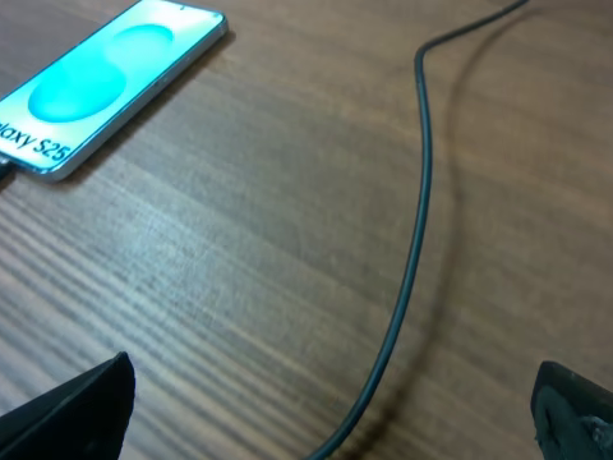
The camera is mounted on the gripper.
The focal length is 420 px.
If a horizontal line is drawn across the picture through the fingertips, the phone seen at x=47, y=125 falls above it.
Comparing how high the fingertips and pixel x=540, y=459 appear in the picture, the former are higher.
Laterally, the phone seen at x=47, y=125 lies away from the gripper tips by 0.14 meters left.
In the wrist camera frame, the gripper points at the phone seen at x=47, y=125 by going up.
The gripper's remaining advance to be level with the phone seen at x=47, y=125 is 0.13 meters.
